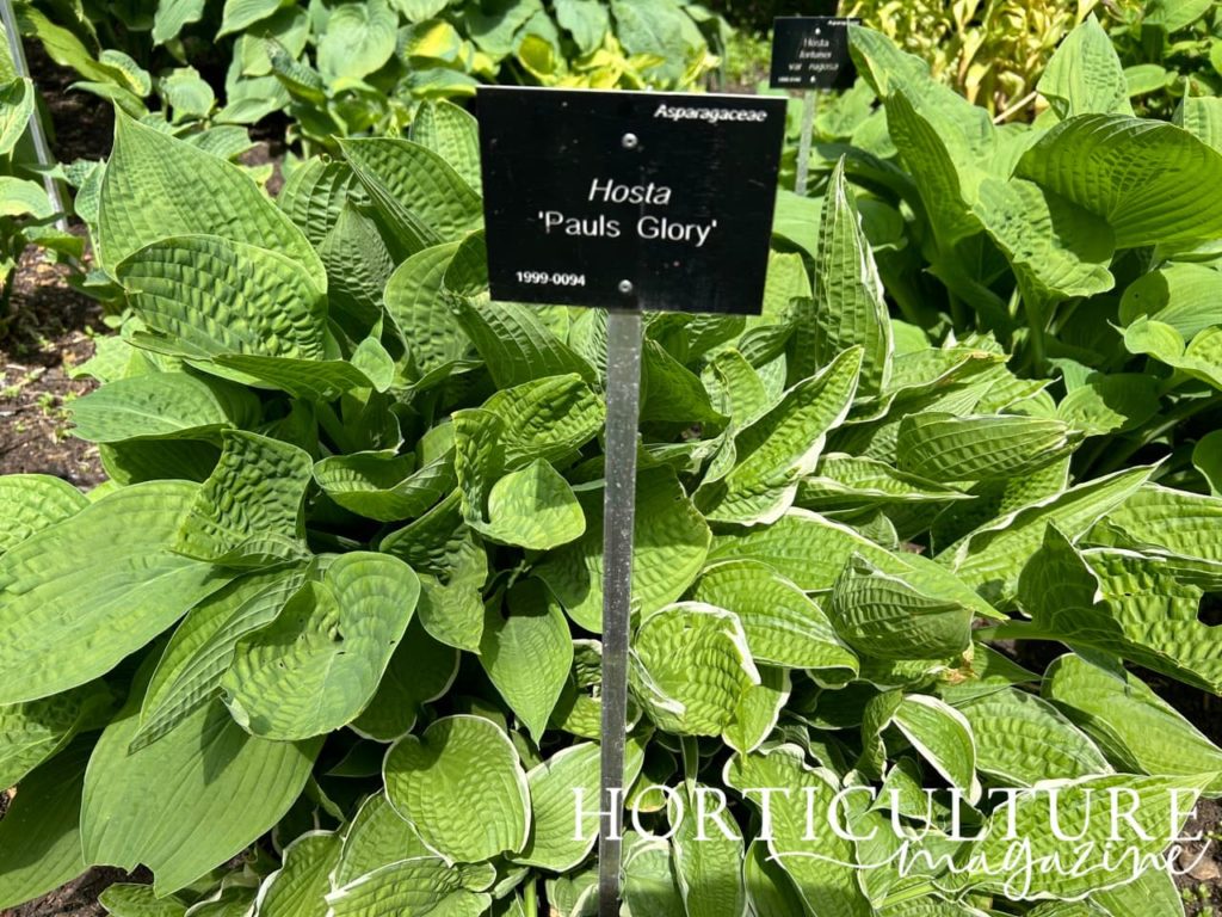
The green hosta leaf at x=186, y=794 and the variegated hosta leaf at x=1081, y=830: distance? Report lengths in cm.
51.2 cm

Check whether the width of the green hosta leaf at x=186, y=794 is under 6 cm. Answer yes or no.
No

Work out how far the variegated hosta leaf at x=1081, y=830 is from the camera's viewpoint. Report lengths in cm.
80.7 cm

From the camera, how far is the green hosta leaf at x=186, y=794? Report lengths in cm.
77.5 cm

